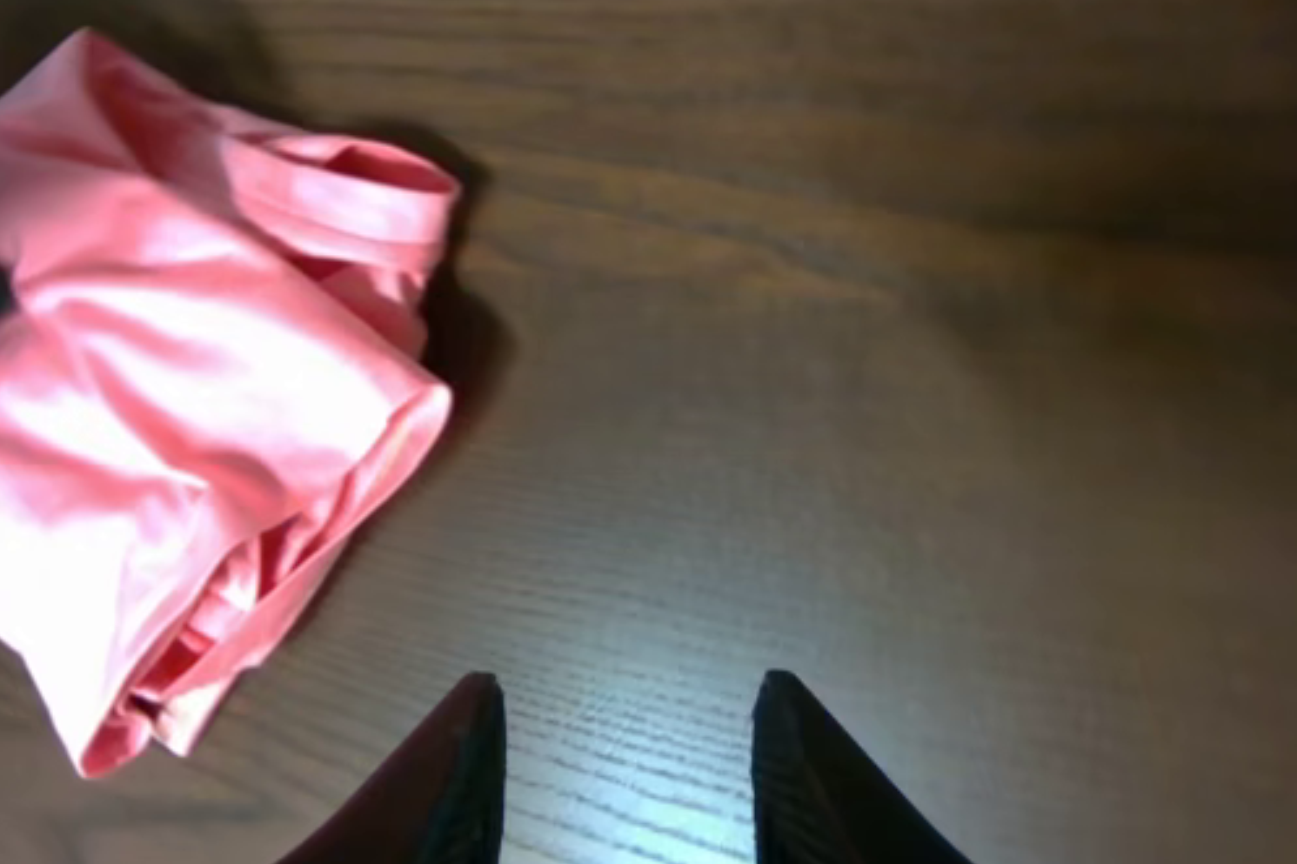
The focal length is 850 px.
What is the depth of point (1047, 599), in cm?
20.3
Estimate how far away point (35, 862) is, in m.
0.311
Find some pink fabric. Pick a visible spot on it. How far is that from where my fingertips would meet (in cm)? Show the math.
Where the fingertips would meet: pixel (627, 740), depth ≈ 9.5 cm
Pink fabric: pixel (118, 481), depth ≈ 24.7 cm
Forward = object depth - fingertip depth = 24.7 - 9.5 = 15.2 cm
Right of the fingertips ≈ -15.0 cm
Down from the fingertips ≈ -2.0 cm
Total distance = sqrt(forward^2 + right^2 + down^2) = sqrt(15.2^2 + (-15.0)^2 + (-2.0)^2) = 21.4 cm
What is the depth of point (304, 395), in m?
0.238
